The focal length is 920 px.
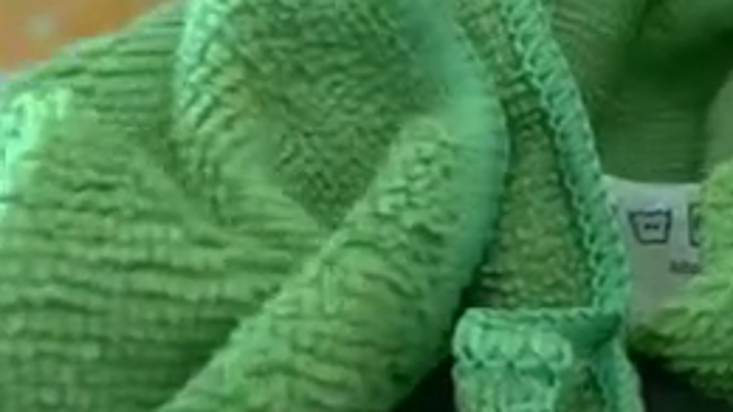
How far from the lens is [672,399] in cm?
8.9

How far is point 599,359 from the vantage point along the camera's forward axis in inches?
3.31

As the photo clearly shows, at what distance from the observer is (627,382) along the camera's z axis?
85 mm

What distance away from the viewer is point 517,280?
0.096 meters

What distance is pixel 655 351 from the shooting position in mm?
89

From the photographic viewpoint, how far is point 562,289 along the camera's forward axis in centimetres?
9.5
